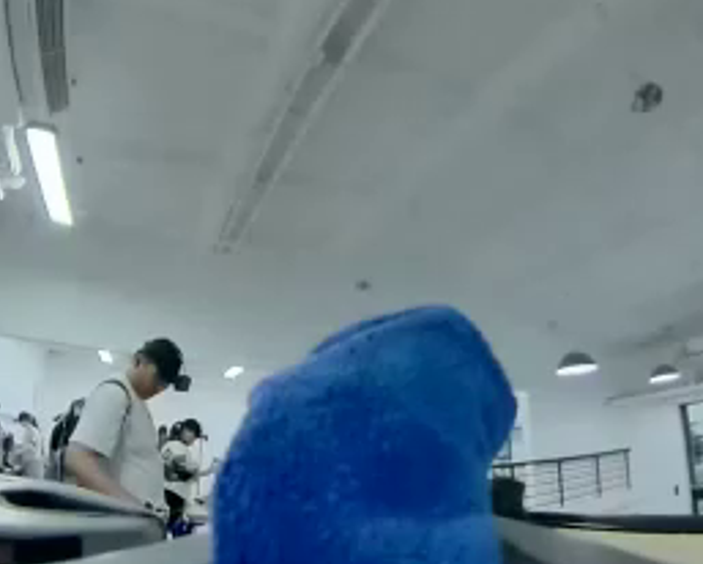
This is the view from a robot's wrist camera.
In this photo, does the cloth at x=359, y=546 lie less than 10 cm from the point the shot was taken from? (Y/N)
Y
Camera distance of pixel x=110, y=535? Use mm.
166 mm
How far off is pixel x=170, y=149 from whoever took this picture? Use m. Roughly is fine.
3.05 m
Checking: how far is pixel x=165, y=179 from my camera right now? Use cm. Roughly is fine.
338 cm
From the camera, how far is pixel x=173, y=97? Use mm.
2604 mm
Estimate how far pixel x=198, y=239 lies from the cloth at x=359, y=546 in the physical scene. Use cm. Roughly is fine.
459 cm
